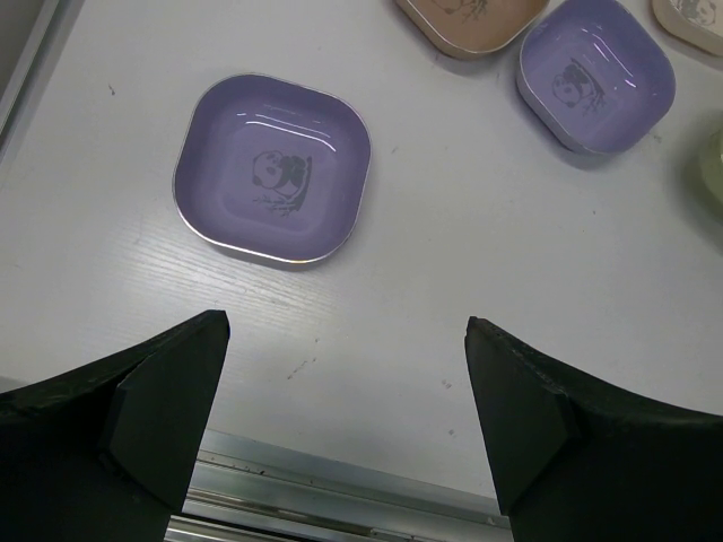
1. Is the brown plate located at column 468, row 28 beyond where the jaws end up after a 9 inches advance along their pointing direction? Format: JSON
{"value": true}
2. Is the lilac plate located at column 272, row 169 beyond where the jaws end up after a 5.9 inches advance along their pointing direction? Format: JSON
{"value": true}
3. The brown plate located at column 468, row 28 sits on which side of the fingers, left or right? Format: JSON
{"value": "right"}
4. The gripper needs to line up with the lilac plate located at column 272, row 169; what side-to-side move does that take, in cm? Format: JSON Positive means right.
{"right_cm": -7.1}
